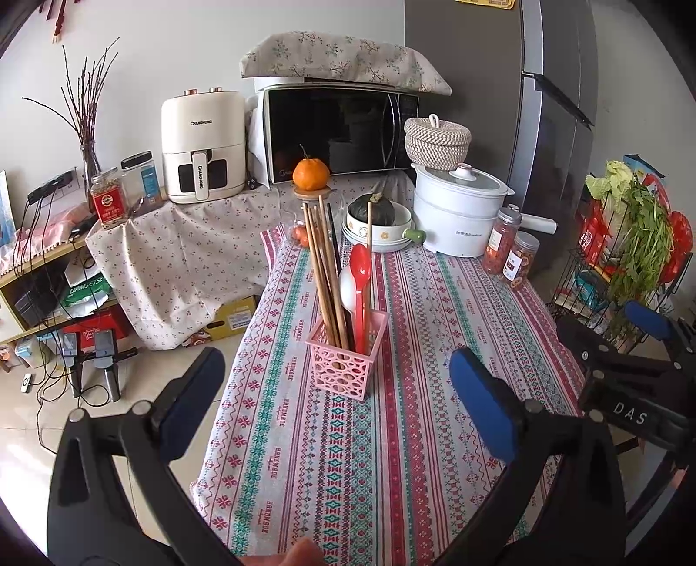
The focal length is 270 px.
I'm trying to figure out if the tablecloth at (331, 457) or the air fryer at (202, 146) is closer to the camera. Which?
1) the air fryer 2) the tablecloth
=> 2) the tablecloth
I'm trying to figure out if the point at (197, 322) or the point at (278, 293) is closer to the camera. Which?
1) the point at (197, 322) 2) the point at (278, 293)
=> 2) the point at (278, 293)
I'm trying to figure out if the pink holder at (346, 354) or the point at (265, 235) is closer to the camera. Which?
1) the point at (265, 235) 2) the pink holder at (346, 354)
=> 2) the pink holder at (346, 354)
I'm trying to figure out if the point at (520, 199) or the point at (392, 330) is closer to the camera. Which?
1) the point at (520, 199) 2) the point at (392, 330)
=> 2) the point at (392, 330)
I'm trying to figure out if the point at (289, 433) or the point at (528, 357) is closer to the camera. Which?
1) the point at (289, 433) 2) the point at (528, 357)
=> 1) the point at (289, 433)
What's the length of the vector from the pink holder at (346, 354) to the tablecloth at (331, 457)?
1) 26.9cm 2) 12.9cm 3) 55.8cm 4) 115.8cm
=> 2) 12.9cm
